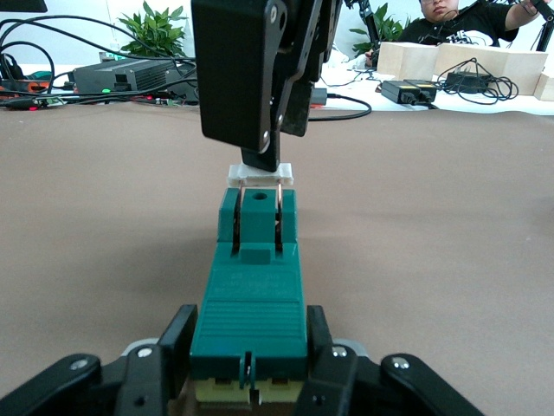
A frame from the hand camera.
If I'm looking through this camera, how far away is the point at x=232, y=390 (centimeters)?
about 12.3 centimeters
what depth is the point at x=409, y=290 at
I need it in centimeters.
about 19.0 centimeters
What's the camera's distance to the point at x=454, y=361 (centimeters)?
about 15.0 centimeters
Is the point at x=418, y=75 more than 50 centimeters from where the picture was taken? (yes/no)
yes
